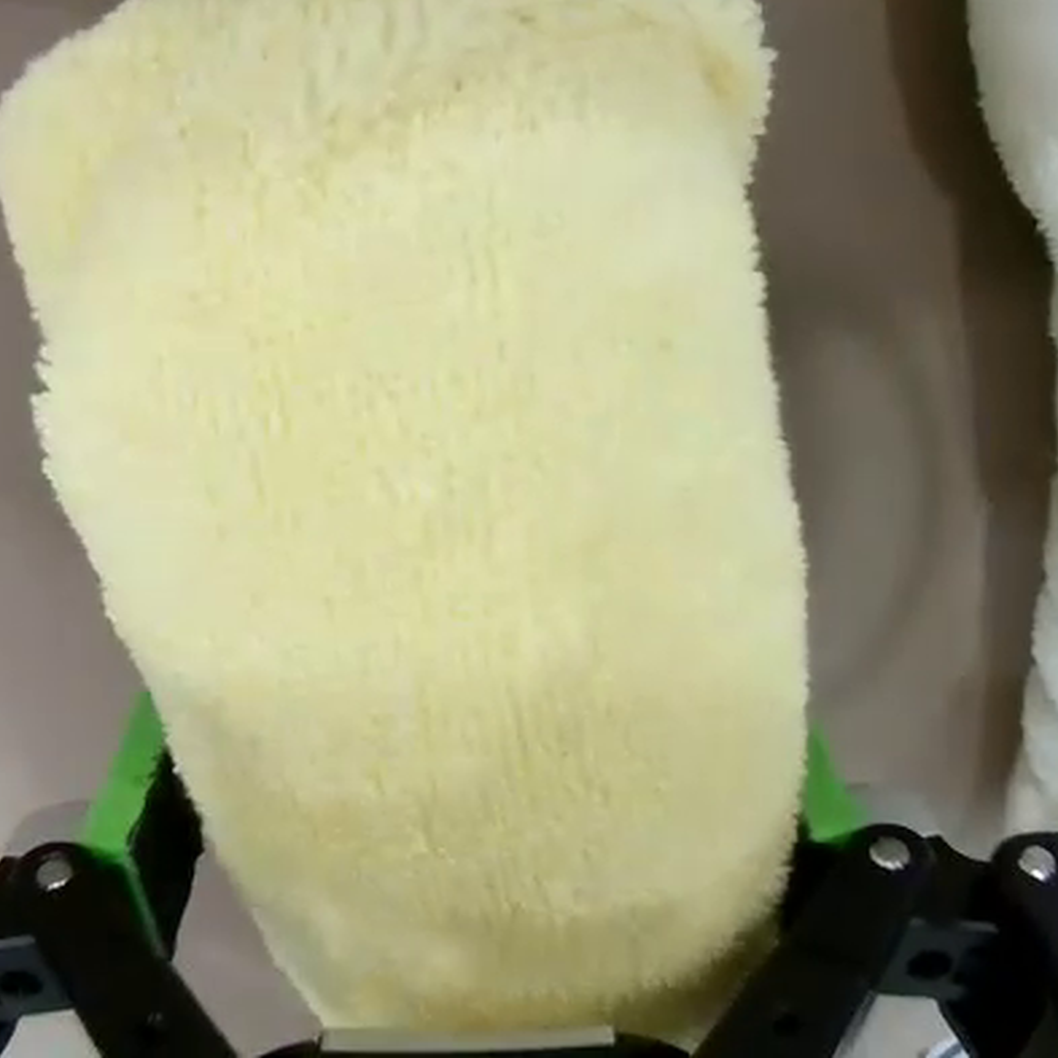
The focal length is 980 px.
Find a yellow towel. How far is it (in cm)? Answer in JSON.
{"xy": [383, 235], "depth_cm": 7.6}
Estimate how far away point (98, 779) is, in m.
0.156
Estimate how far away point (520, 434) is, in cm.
8.1
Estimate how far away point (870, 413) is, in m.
0.157
